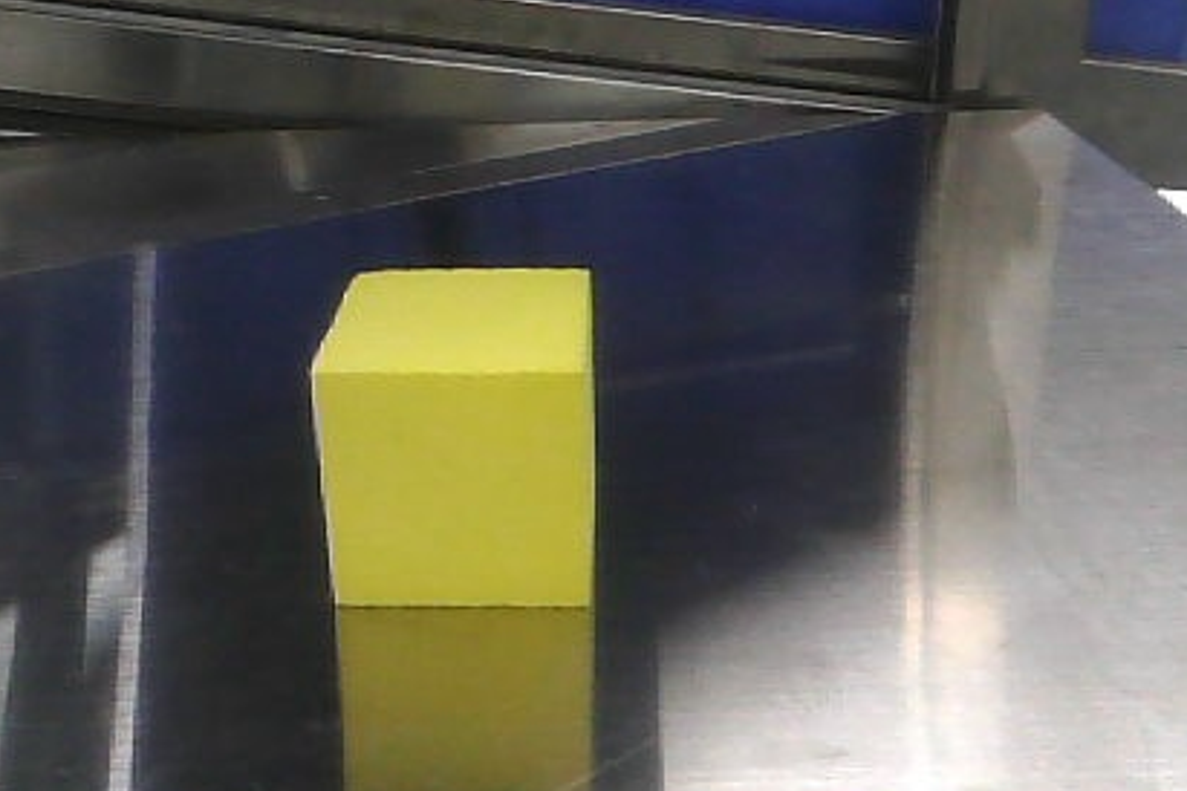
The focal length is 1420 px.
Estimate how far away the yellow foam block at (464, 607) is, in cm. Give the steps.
Opposite edges: (336, 607), (593, 607)
Physical size: about 5.9 cm
Size in pixels = 593 - 336 = 257 px
Depth = focal length * physical size / size in pixels = 1420 * 5.9 / 257 = 32.6 cm
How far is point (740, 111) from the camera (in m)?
0.762
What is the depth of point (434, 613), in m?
0.327
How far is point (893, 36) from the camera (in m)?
0.794
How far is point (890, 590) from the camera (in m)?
0.335
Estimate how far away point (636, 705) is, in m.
0.298
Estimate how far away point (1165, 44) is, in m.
0.814
